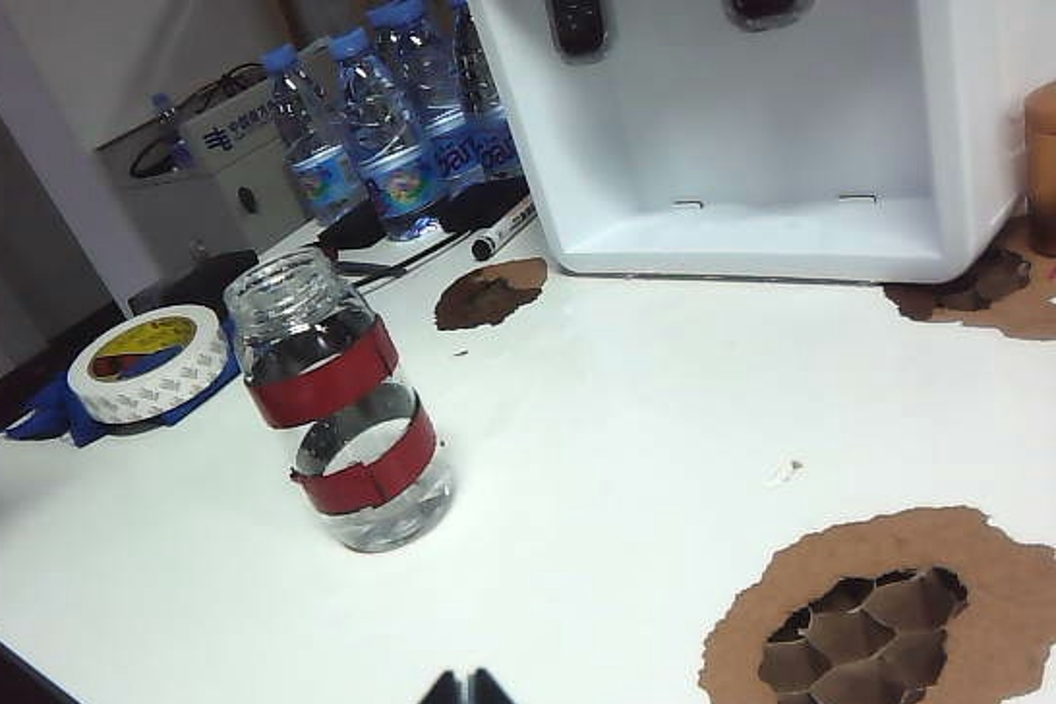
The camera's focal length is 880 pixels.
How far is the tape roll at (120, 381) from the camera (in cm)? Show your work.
True size ≈ 11.1 cm
Opposite edges: (80, 399), (220, 329)
Apparent size = sqrt((220 - 80)^2 + (399 - 329)^2) = 157 px
Distance = focal length * true size / apparent size = 880 * 11.1 / 157 = 62.2 cm
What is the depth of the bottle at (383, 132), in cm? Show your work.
True size ≈ 5.9 cm
Opposite edges: (349, 149), (412, 119)
Apparent size = sqrt((412 - 349)^2 + (149 - 119)^2) = 70 px
Distance = focal length * true size / apparent size = 880 * 5.9 / 70 = 74.2 cm
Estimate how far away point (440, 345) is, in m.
0.56
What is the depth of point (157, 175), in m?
2.21
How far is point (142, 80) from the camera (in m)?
2.43
